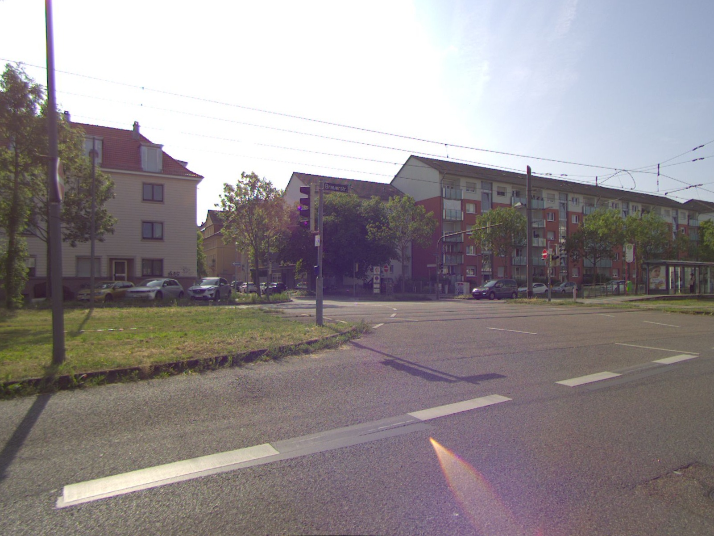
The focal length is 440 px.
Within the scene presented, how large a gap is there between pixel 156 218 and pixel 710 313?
118 feet

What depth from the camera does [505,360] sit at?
764 centimetres

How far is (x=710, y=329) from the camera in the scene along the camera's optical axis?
494 inches

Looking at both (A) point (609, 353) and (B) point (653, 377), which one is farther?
(A) point (609, 353)

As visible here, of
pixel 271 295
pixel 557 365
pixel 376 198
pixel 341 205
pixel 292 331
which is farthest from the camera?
pixel 376 198

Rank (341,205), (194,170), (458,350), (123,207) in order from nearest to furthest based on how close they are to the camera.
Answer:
(458,350) < (123,207) < (194,170) < (341,205)

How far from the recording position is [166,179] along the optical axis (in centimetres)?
3640

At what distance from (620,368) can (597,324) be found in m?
6.31

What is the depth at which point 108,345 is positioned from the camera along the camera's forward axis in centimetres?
723

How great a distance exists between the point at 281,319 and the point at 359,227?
1253 inches

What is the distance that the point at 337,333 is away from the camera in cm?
904

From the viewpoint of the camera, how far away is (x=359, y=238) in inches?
1684

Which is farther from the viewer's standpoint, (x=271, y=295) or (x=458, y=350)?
(x=271, y=295)

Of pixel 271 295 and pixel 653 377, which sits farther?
pixel 271 295

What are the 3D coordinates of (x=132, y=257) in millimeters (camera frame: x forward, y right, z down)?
(34932, -18277, -777)

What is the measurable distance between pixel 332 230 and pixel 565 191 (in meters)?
43.4

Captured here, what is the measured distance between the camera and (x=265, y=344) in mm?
7434

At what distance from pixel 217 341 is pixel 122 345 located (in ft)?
5.07

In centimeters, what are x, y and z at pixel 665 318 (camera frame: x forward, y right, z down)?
(1495, 1015, 160)

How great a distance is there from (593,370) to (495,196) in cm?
5657

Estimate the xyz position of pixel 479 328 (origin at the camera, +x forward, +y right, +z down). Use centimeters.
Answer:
(1152, 314, 150)

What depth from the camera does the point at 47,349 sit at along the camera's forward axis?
6.63 m

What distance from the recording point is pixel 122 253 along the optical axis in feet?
113
